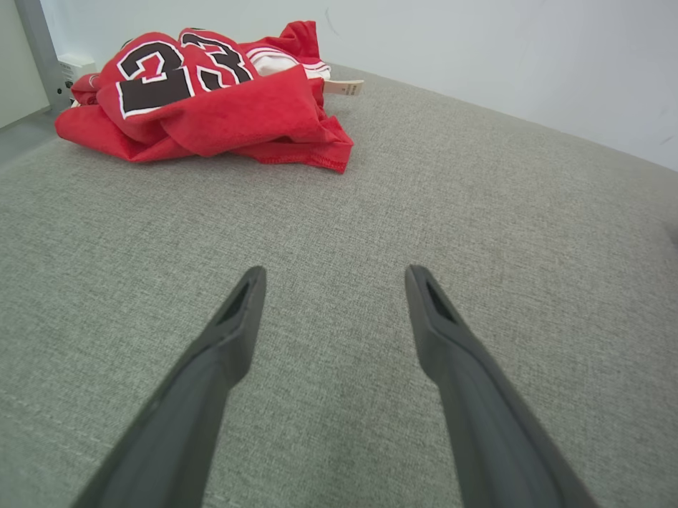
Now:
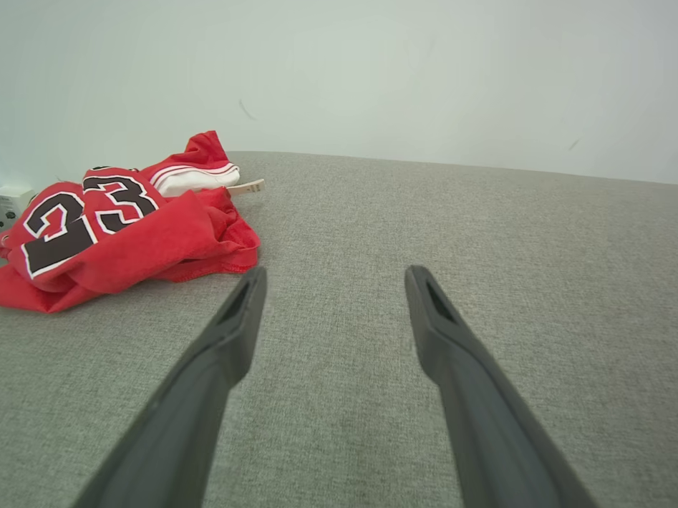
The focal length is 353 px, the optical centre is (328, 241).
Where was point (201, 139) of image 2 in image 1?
[298, 28]
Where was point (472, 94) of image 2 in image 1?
[579, 57]
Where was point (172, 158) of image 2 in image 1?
[267, 40]
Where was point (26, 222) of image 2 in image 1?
[120, 63]
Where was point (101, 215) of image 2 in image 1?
[201, 71]
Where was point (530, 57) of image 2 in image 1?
[656, 31]
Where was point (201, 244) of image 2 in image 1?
[304, 123]
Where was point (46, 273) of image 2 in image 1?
[139, 115]
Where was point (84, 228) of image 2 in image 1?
[184, 79]
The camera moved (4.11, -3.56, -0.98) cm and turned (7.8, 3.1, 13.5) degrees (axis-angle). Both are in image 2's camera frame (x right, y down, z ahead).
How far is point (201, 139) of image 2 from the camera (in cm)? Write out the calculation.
Match in image 1: (298, 28)
Lens distortion: small
Corrected for the turn = (298, 28) rotated by (-7.8, -3.1, -13.5) degrees = (241, 101)
Disparity in x = 241 - 201 = 40 px
Pixels from centre = 241 - 328 = -87 px
Depth = (focal length * move right - pixels from centre * move ahead) / disparity = (353 * 4.11 - (-87) * (-0.98)) / 40 = (1450.83 - 85.26) / 40 = 1365.57 / 40 = 34.1 cm
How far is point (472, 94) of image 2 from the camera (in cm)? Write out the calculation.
Match in image 1: (579, 57)
Lens distortion: too large to triangulate
Depth: about 54.7 cm
